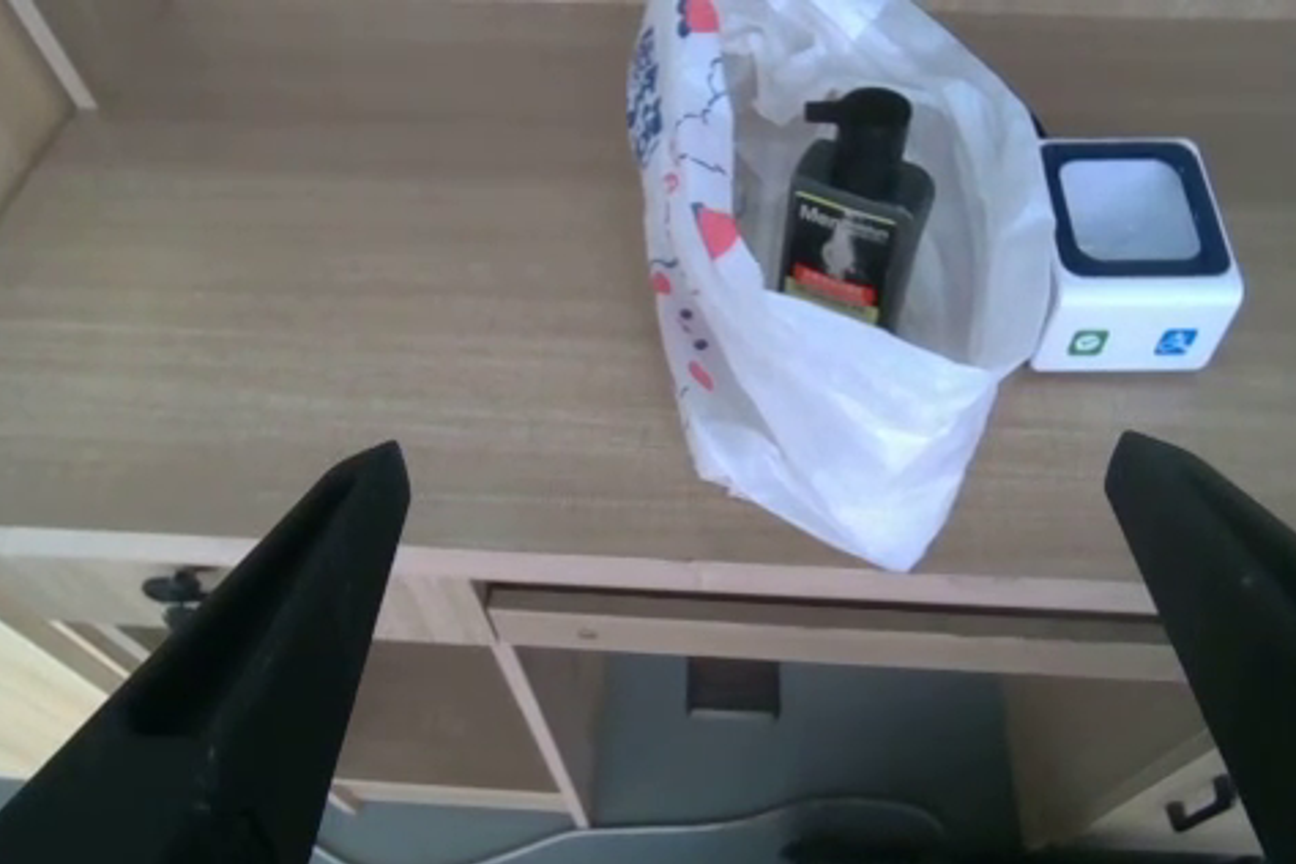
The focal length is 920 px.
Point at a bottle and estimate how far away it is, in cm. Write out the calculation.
Position in the image: (862, 192)
Edge pixels: (790, 191), (925, 216)
Size in pixels = sqrt((925 - 790)**2 + (216 - 191)**2) = 137 px
Physical size ~ 5.9 cm
Distance from the camera = focal length * physical size / size in pixels = 920 * 5.9 / 137 = 39.6 cm
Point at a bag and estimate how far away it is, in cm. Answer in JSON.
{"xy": [838, 408], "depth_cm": 33.3}
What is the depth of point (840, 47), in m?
0.512
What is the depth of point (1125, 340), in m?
0.440
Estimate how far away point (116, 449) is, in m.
0.440
